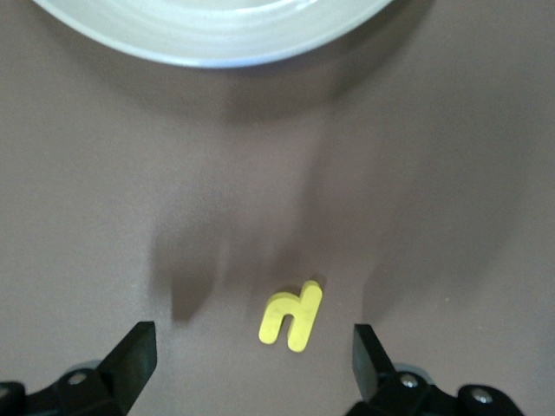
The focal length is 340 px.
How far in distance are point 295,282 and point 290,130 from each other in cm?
7.1

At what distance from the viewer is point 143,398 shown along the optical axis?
0.561ft

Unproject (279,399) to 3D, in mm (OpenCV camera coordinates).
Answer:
(0, 97, 169)

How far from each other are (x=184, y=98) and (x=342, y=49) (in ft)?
0.241

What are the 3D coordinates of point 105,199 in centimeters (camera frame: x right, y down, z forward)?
(-8.2, -0.5, 15.8)

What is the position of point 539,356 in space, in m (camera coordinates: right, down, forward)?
(0.128, 0.072, 0.163)

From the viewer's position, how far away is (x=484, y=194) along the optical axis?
15.4cm

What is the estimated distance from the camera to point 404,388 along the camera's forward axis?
10.1 cm

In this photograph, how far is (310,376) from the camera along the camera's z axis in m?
0.167

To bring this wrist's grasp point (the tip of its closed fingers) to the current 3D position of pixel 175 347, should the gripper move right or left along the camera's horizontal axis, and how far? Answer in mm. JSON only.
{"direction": "left", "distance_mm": 41}

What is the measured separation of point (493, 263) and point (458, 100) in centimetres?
7.9

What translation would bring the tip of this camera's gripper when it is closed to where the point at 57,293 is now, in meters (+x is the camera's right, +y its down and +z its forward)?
(-0.099, -0.018, 0.001)

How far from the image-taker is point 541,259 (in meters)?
0.157

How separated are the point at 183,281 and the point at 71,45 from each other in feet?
0.389

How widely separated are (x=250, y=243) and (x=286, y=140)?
0.051 meters

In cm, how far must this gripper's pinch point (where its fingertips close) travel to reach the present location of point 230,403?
4.3

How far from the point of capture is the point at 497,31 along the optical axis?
0.144 meters

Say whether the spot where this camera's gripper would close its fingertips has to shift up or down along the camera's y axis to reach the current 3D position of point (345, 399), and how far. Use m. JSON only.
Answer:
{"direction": "down", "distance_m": 0.037}

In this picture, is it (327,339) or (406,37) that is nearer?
(406,37)

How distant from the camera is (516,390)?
166 mm

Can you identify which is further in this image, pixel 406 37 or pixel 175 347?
pixel 175 347

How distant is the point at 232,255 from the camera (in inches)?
6.31

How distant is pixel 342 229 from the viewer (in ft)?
0.517

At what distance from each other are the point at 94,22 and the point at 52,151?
2.54 inches
